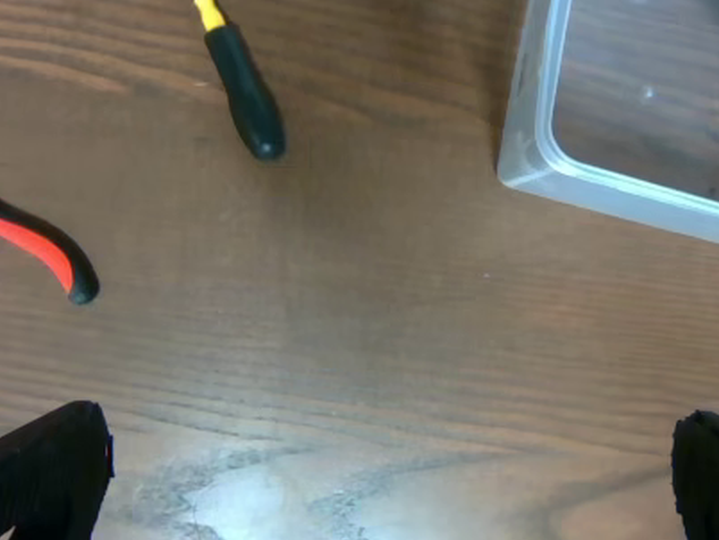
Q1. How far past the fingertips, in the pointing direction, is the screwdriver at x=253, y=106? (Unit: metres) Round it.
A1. Still 0.24 metres.

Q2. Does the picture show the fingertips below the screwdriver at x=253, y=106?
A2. Yes.

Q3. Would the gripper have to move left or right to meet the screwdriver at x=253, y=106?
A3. Left.

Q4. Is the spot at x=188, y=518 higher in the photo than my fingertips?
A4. No.

